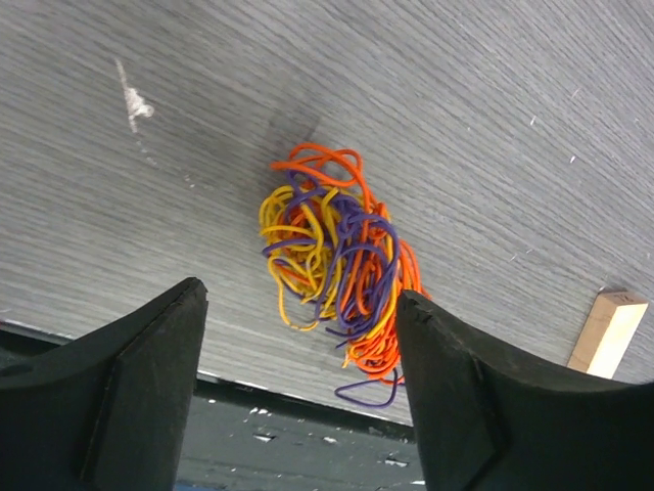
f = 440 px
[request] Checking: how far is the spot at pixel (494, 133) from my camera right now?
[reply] 7.8 inches
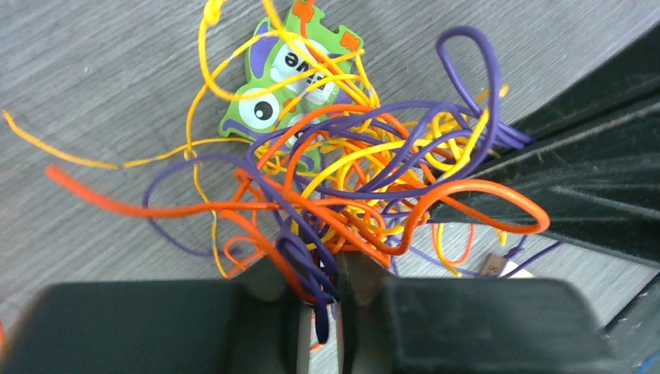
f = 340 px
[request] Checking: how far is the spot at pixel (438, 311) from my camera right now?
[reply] 1.3 inches
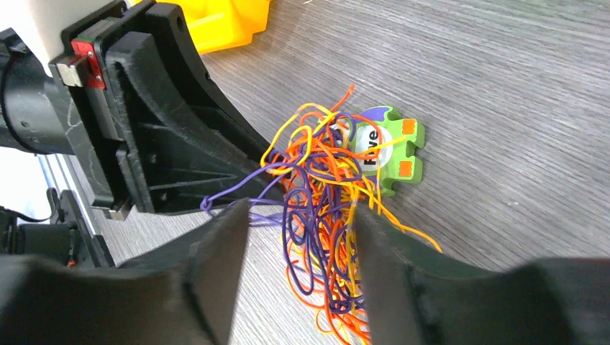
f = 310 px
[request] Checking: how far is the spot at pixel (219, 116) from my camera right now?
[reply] 7.0 inches
